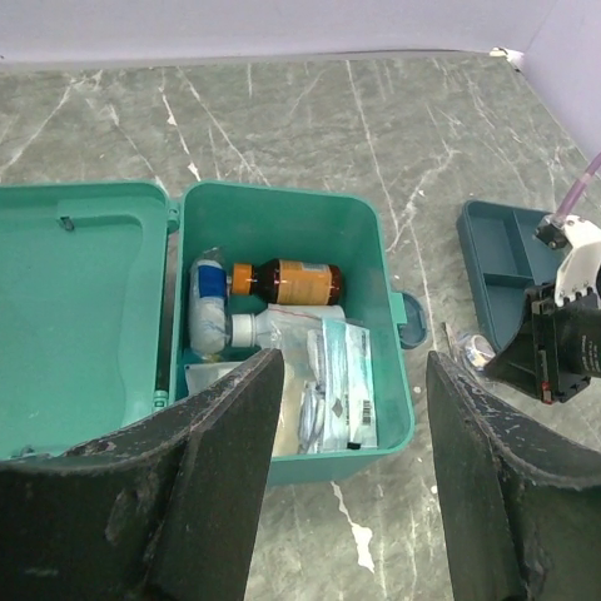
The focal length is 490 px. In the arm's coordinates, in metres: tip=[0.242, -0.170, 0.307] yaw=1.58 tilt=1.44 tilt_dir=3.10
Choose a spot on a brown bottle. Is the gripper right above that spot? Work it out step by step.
Brown bottle: at (283, 282)
Going straight down, the gripper lands at: (253, 516)
Offset right in the picture ≈ -0.004 m
Offset up in the picture ≈ 0.192 m
Picture right, in the arm's axes = (cos(yaw), sin(yaw)) = (cos(1.58), sin(1.58)) = (-0.009, 1.000)
Picture up, in the arm's axes = (-sin(yaw), cos(yaw)) = (-1.000, -0.009)
Move = offset right · picture right + offset up · picture up = -0.004 · (-0.009, 1.000) + 0.192 · (-1.000, -0.009) = (-0.192, -0.006) m
Goal = tip + move = (0.242, -0.170) + (-0.192, -0.006) = (0.050, -0.176) m
Distance to move = √((-0.192)² + (-0.006)²) = 0.192 m
Lined up (within 0.02 m)? 0.192 ≥ 0.02, so no
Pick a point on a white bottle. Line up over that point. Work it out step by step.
White bottle: at (251, 328)
Going straight down, the gripper lands at: (253, 516)
Offset right in the picture ≈ -0.027 m
Offset up in the picture ≈ 0.143 m
Picture right, in the arm's axes = (cos(yaw), sin(yaw)) = (cos(1.58), sin(1.58)) = (-0.009, 1.000)
Picture up, in the arm's axes = (-sin(yaw), cos(yaw)) = (-1.000, -0.009)
Move = offset right · picture right + offset up · picture up = -0.027 · (-0.009, 1.000) + 0.143 · (-1.000, -0.009) = (-0.143, -0.028) m
Goal = tip + move = (0.242, -0.170) + (-0.143, -0.028) = (0.099, -0.198) m
Distance to move = √((-0.143)² + (-0.028)²) = 0.146 m
Already lined up (within 0.02 m)? 0.146 ≥ 0.02, so no
